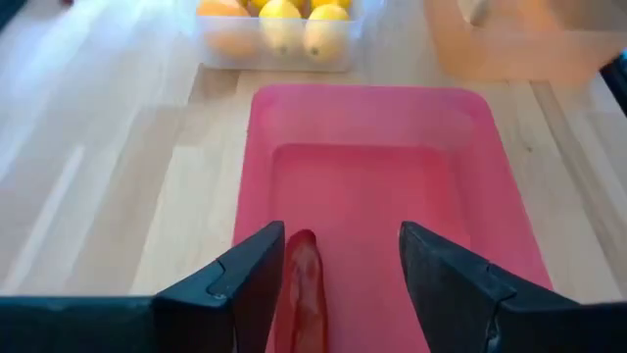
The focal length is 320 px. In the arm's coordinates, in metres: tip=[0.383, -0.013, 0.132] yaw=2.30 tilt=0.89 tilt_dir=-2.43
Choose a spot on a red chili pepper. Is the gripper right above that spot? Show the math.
Red chili pepper: pixel (301, 324)
Where the gripper would land: (327, 303)
Gap right in the picture ≈ -0.018 m
Gap up in the picture ≈ -0.014 m
Picture right, in the arm's axes = (cos(yaw), sin(yaw)) = (cos(2.30), sin(2.30)) = (-0.666, 0.746)
Picture up, in the arm's axes = (-sin(yaw), cos(yaw)) = (-0.746, -0.666)
Move = gap right × picture right + gap up × picture up = -0.018 × (-0.666, 0.746) + (-0.014) × (-0.746, -0.666) = (0.022, -0.004) m
Goal = tip + move = (0.383, -0.013) + (0.022, -0.004) = (0.405, -0.017) m
Distance to move = √(0.022² + (-0.004)²) = 0.022 m
Lined up (within 0.02 m)? 0.022 ≥ 0.02, so no
